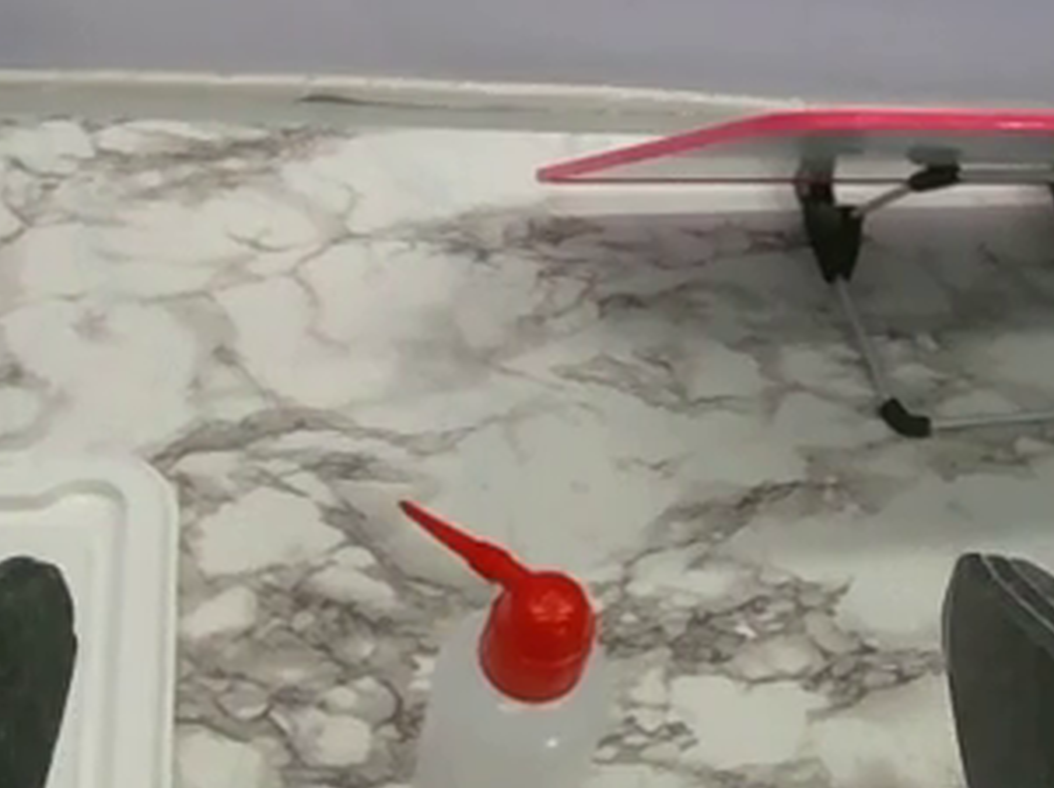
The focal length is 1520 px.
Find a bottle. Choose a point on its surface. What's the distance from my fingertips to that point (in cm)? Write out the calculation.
Where the fingertips would meet: at (514, 592), depth ~ 14.9 cm
Bottle: at (516, 695), depth ~ 46.5 cm
Ahead = object depth - fingertip depth = 46.5 - 14.9 = 31.6 cm
Right of the fingertips ~ -1.5 cm
Down from the fingertips ~ 7.2 cm
Total distance = sqrt(ahead**2 + right**2 + down**2) = sqrt(31.6**2 + (-1.5)**2 + 7.2**2) = 32.4 cm
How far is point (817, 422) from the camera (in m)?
0.708
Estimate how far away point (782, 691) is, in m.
0.615
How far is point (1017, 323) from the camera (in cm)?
77.3
